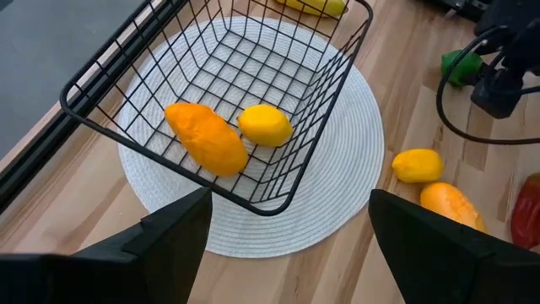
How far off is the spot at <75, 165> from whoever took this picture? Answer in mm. 333 millimeters
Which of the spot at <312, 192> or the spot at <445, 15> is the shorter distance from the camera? The spot at <312, 192>
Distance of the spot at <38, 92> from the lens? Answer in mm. 1254 millimeters
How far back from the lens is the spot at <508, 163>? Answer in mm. 422 millimeters
